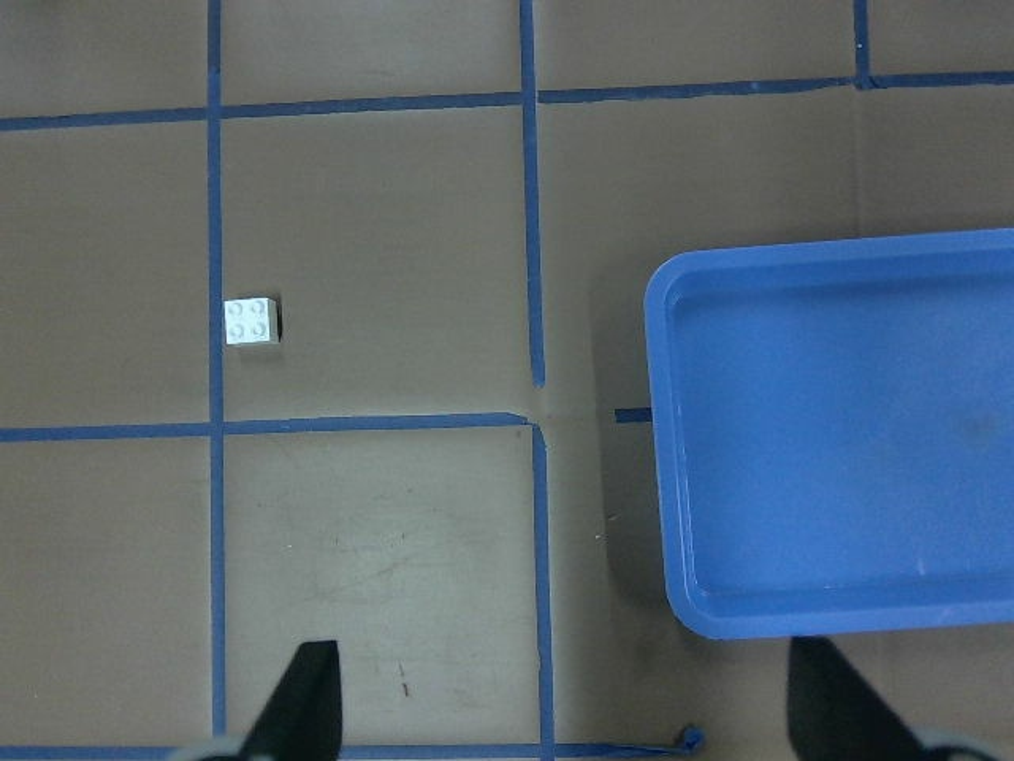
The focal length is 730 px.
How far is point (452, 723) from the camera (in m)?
0.53
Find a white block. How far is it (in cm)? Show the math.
Location: (251, 317)
Edges: (226, 323), (276, 320)
Size in pixels = sqrt((276 - 226)**2 + (323 - 320)**2) = 50 px
True size ~ 3.8 cm
Distance = focal length * true size / size in pixels = 730 * 3.8 / 50 = 55.5 cm
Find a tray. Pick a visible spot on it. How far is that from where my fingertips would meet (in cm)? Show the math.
Where the fingertips would meet: pixel (568, 647), depth ~ 16.0 cm
Tray: pixel (832, 379), depth ~ 53.0 cm
Forward = object depth - fingertip depth = 53.0 - 16.0 = 37.0 cm
Right of the fingertips ~ 22.0 cm
Down from the fingertips ~ -6.0 cm
Distance = sqrt(forward**2 + right**2 + down**2) = sqrt(37.0**2 + 22.0**2 + (-6.0)**2) = 43.5 cm
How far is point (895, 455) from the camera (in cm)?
52.6
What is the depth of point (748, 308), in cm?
53.5
